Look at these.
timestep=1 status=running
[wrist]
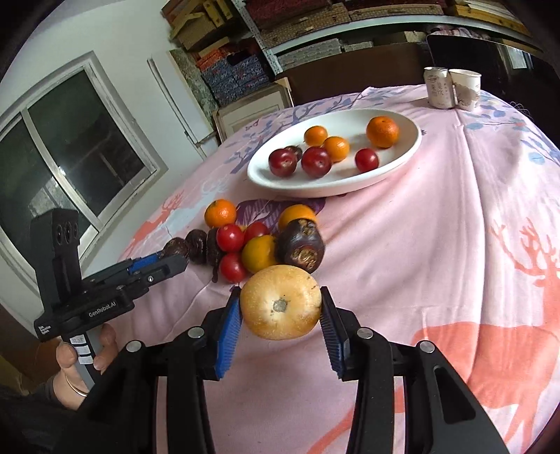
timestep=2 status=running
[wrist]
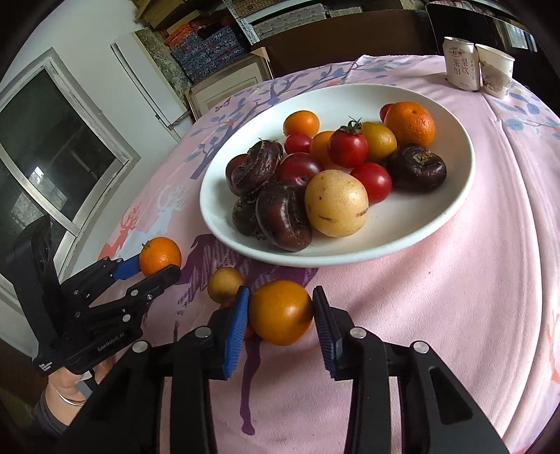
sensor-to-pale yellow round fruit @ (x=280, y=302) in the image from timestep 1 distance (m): 0.101
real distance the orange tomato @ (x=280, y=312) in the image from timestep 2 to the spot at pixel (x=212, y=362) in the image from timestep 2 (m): 0.046
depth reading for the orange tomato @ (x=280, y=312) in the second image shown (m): 0.103
